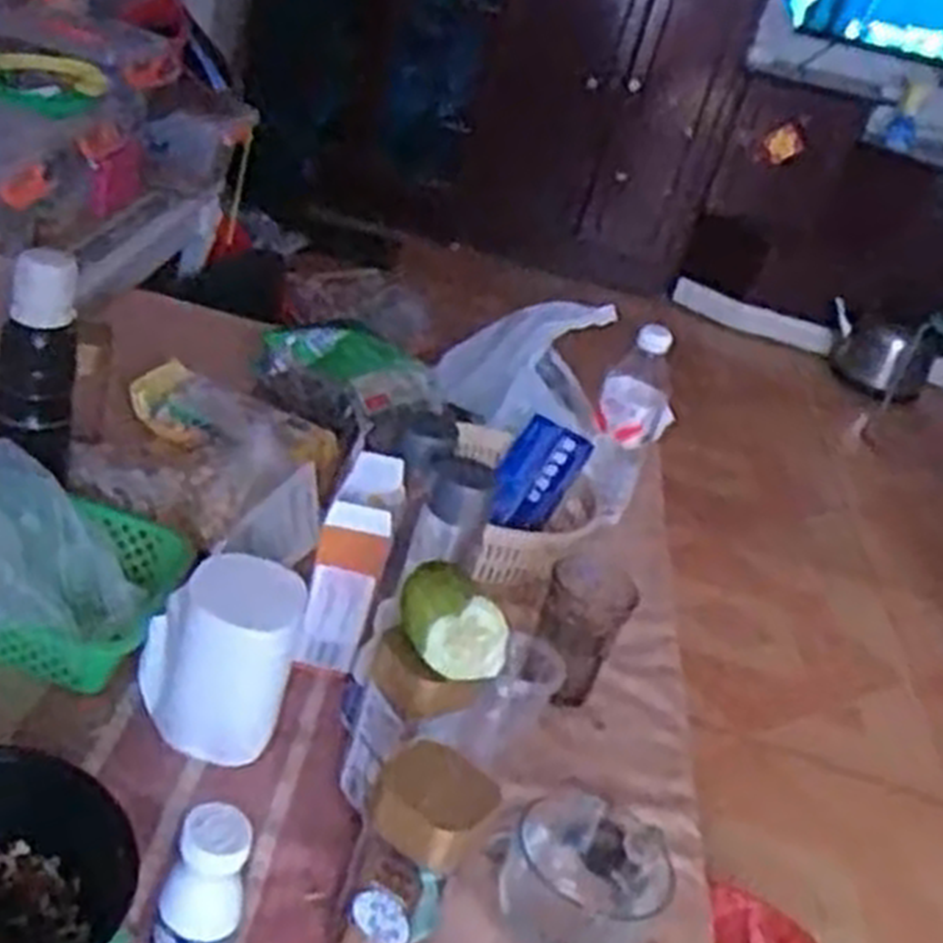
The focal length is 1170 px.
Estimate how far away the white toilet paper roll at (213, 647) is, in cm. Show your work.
Edge pixels: (247, 555), (192, 759)
Real size ≈ 15.6 cm
Apparent size = sqrt((247 - 192)^2 + (759 - 555)^2) = 211 px
Depth = focal length * real size / apparent size = 1170 * 15.6 / 211 = 86.5 cm
